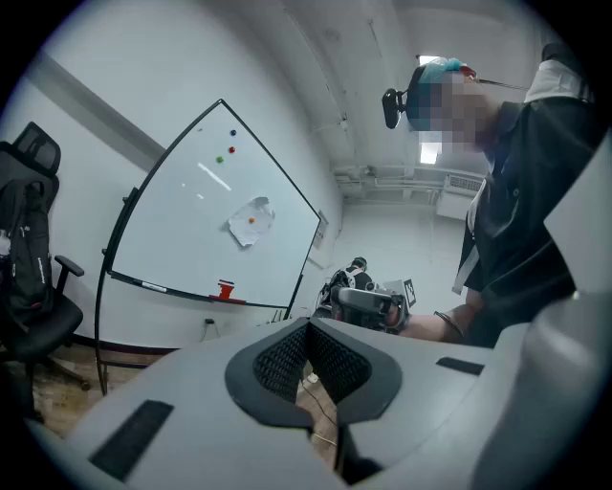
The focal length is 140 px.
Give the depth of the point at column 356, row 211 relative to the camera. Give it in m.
Measured from the camera, the point at column 356, row 211 is 2.986 meters away.

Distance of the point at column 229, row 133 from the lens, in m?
The estimated depth of the point at column 229, row 133 from the camera is 0.579 meters.

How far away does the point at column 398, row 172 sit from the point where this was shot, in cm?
The z-distance from the camera to the point at column 398, row 172 is 201.3 centimeters.

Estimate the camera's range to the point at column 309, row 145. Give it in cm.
The z-distance from the camera to the point at column 309, row 145 is 176.6 centimeters.

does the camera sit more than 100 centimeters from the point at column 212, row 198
No.

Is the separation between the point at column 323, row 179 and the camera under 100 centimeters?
No.

